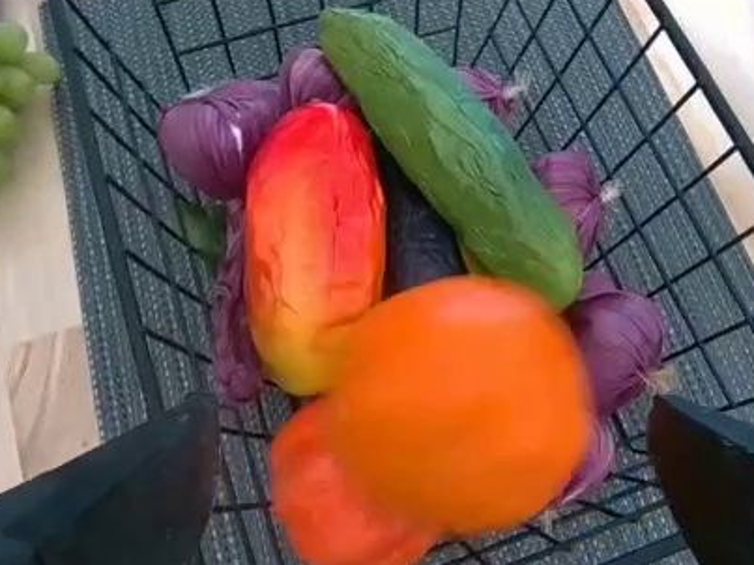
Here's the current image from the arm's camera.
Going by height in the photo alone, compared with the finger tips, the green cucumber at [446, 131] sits higher.
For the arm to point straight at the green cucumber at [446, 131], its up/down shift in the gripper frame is 40 mm up.
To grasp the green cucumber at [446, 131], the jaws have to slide right.
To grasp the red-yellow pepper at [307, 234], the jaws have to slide left.
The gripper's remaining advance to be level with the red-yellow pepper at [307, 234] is 131 mm.
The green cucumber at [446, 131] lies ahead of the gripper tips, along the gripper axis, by 136 mm.
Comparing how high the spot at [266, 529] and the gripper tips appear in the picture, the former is lower.
